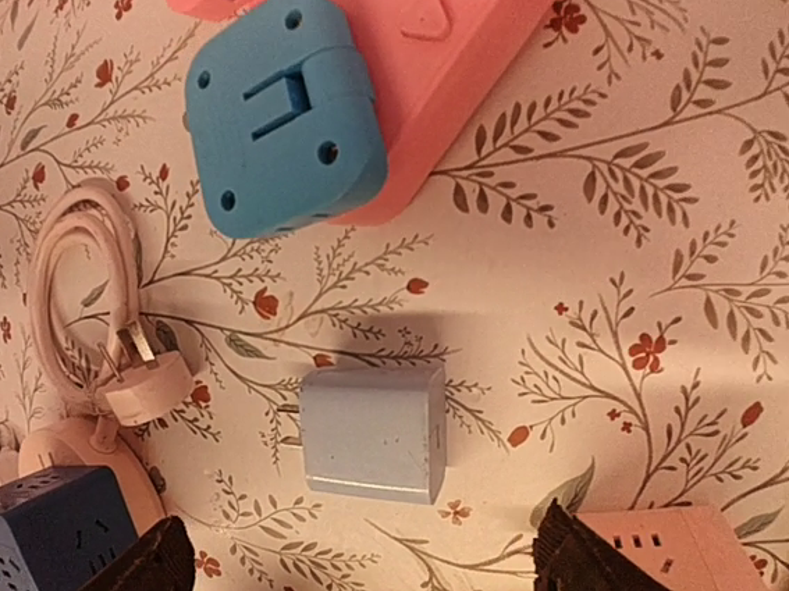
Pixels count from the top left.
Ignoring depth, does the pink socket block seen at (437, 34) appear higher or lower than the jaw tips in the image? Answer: higher
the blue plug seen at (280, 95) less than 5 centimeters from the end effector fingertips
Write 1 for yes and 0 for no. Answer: 0
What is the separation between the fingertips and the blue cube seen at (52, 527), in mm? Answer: 133 millimeters
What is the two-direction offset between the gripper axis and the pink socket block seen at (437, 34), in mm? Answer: right by 19 millimeters, up by 103 millimeters
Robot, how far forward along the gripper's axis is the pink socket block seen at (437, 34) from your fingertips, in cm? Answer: 6 centimeters
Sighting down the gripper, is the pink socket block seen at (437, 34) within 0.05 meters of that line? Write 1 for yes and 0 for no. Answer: 0
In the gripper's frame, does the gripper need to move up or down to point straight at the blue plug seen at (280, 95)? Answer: up
